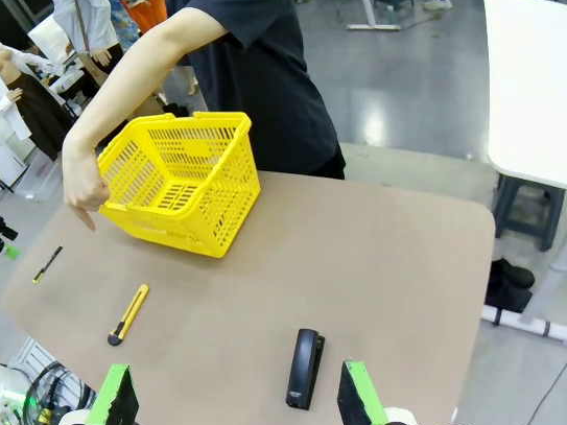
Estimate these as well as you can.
Should the camera pan right to bring the yellow basket near <181, 185> to the centre of the shot?
(1) no
(2) yes
(1) no
If this photo were cut into a left photo and a right photo, which one, right or left, would the yellow basket near <181, 185> mostly be missing from?
(1) left
(2) right
(2) right
